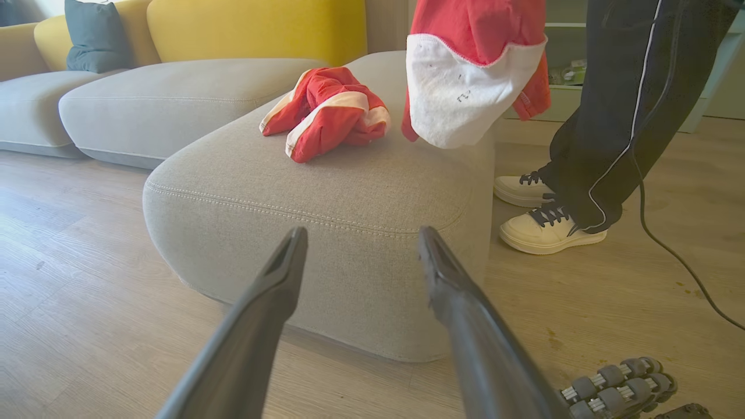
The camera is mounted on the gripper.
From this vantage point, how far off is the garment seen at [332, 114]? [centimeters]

35.6 cm

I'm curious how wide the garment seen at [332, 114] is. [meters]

0.143 m

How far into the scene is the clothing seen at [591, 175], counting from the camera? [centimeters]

61.8 cm

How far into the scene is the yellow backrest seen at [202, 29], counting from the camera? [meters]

1.315 m

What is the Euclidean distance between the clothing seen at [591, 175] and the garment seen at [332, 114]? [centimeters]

59.5 cm

